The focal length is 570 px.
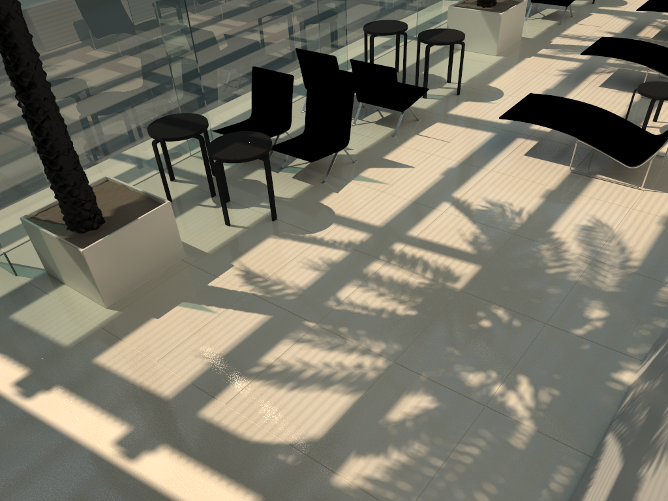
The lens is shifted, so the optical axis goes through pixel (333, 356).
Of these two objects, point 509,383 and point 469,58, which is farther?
point 469,58

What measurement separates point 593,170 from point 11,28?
6.04 m

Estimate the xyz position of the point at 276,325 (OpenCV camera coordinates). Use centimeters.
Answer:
(-51, -27, 506)

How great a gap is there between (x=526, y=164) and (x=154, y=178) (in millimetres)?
4610

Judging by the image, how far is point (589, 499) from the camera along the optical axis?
3.18 meters

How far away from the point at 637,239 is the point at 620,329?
145cm

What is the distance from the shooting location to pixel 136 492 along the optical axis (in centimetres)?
390

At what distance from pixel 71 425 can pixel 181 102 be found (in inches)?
179

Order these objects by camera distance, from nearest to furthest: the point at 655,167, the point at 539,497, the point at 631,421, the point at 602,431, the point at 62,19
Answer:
the point at 631,421 → the point at 539,497 → the point at 602,431 → the point at 62,19 → the point at 655,167

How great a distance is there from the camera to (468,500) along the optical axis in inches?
147

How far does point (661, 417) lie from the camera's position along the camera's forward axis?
2.89 metres

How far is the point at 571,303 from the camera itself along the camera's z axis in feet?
16.7

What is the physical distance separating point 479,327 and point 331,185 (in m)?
2.91

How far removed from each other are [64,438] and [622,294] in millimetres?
4848

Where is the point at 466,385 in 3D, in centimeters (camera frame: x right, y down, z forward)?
(103, 23, 445)

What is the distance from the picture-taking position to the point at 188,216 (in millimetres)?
6458

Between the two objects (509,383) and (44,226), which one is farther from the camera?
(44,226)

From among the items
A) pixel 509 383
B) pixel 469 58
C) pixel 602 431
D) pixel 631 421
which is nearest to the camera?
pixel 631 421

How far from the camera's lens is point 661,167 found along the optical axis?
6.75 m

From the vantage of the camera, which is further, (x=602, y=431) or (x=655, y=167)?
(x=655, y=167)

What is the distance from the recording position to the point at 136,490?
3912mm

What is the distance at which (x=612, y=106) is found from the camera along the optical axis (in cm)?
807

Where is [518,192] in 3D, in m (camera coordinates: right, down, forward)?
(2.11, -1.88, 6.50)
